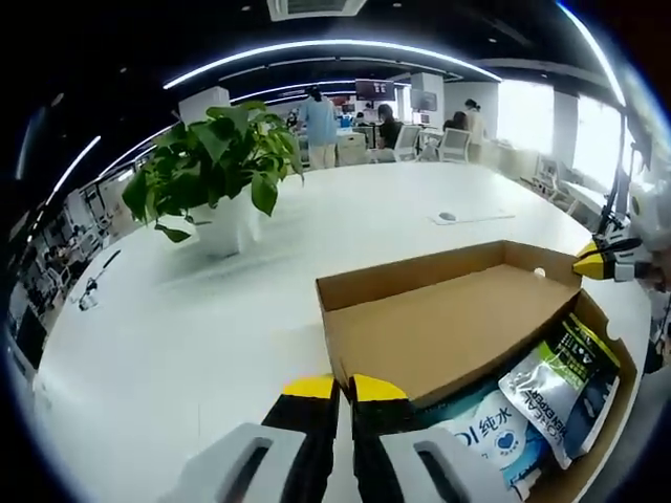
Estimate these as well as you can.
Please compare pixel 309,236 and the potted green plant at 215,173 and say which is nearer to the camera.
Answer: potted green plant at 215,173
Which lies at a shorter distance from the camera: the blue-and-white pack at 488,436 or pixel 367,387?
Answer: pixel 367,387
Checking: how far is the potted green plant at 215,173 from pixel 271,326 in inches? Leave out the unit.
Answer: 9.5
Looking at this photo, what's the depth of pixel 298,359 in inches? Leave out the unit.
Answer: 9.2
